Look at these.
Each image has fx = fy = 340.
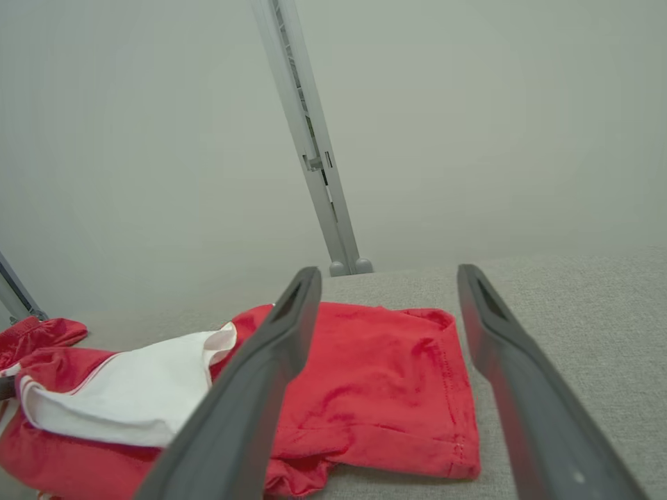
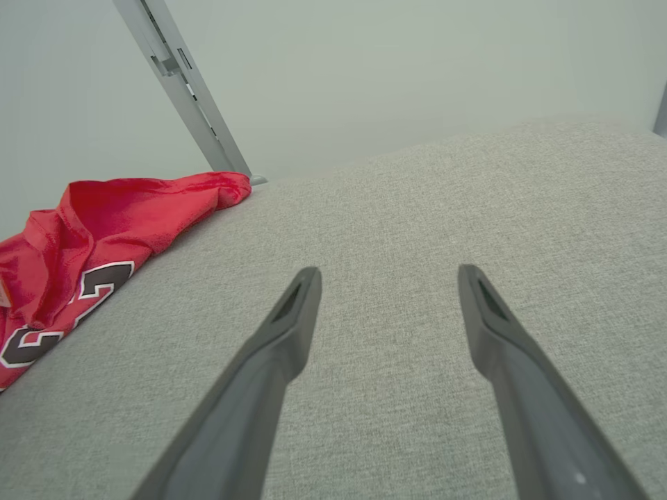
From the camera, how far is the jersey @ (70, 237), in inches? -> I'd say 13 in.
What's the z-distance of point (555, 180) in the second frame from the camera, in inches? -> I'd estimate 11 in.
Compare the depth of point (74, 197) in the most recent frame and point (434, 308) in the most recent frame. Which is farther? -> Point (74, 197) in the most recent frame is the more distant one.
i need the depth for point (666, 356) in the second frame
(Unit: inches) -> Approximately 6 in.
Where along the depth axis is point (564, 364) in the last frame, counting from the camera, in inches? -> That's 6 in.
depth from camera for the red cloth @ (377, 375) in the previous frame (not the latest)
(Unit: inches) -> That's 10 in.
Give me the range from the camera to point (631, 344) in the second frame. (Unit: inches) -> That's 6 in.
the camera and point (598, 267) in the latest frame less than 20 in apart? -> Yes
